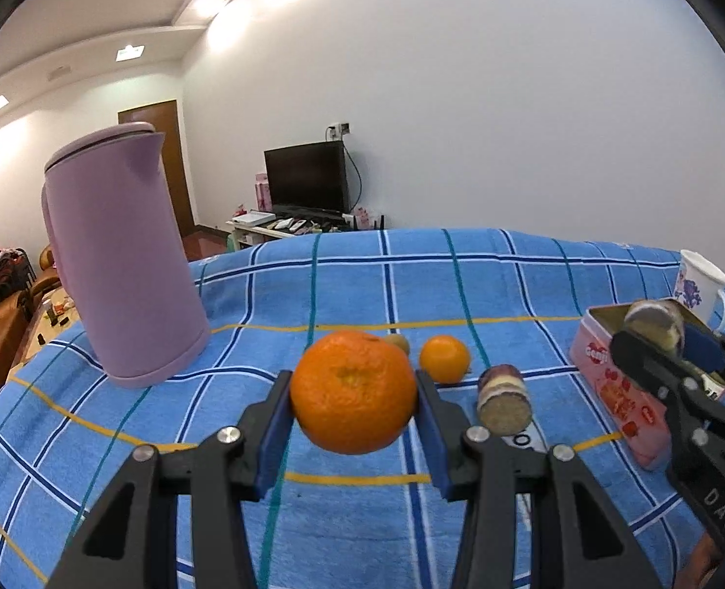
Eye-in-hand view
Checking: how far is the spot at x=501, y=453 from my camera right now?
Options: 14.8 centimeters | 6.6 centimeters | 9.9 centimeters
6.6 centimeters
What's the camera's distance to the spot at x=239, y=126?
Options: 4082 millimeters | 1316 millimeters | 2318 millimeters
2318 millimeters
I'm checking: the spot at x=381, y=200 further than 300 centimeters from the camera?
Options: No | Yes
No
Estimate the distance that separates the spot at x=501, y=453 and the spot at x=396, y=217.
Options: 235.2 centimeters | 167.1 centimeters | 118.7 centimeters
167.1 centimeters
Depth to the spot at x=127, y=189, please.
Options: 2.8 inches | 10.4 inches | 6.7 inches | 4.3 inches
6.7 inches
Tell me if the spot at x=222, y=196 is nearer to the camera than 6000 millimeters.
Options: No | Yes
Yes
